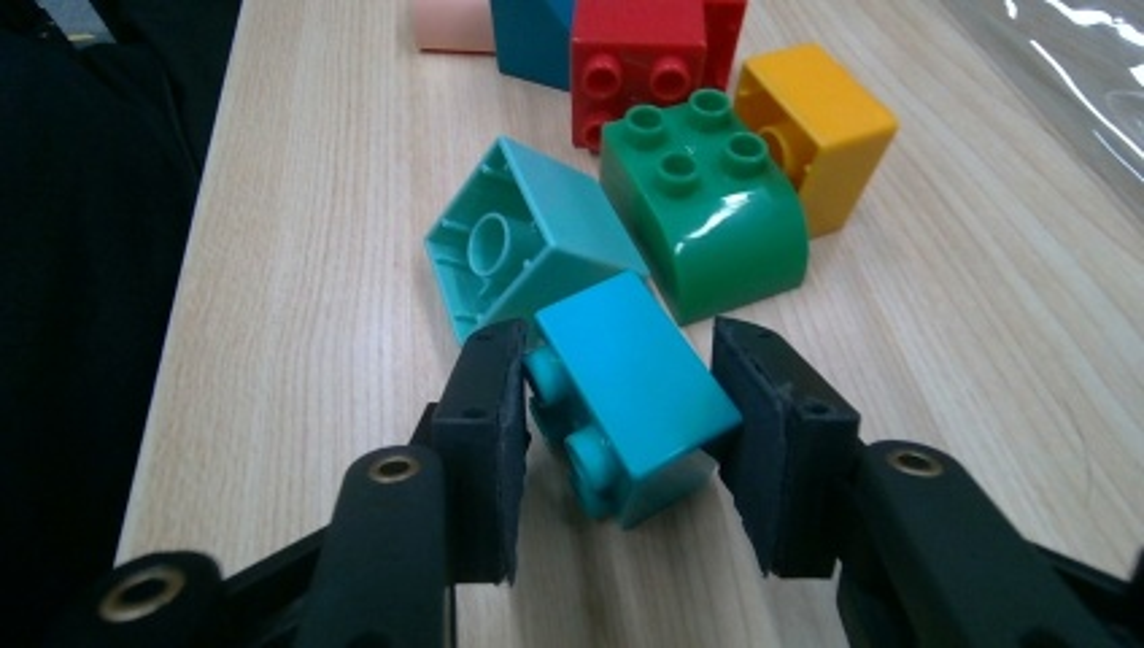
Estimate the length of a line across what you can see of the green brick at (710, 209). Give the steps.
Actual size ≈ 5.0 cm
Endpoints: (653, 105), (760, 299)
Size in pixels = √((760 - 653)² + (299 - 105)²) = 222 px
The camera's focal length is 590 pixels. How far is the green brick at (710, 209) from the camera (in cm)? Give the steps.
Depth = focal length × actual size / size in pixels = 590 × 5.0 / 222 = 13.3 cm
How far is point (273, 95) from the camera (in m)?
0.176
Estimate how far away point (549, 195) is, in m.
0.115
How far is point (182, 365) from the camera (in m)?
0.129
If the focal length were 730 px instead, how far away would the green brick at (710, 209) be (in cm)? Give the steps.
Depth = focal length × actual size / size in pixels = 730 × 5.0 / 222 = 16.4 cm
